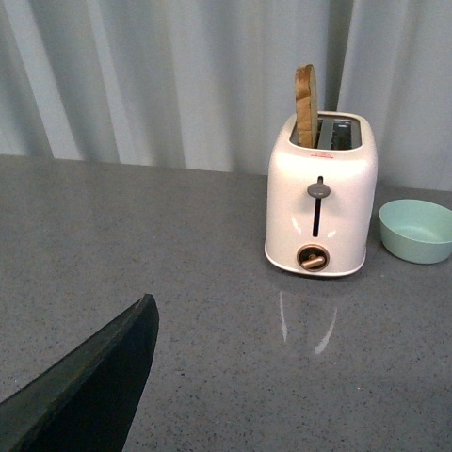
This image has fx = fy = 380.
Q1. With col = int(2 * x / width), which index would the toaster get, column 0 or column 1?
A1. column 1

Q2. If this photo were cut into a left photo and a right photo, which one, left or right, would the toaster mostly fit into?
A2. right

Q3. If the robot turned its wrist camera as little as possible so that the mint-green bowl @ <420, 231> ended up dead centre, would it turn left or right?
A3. right

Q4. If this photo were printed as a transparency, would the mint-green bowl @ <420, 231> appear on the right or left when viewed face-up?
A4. right

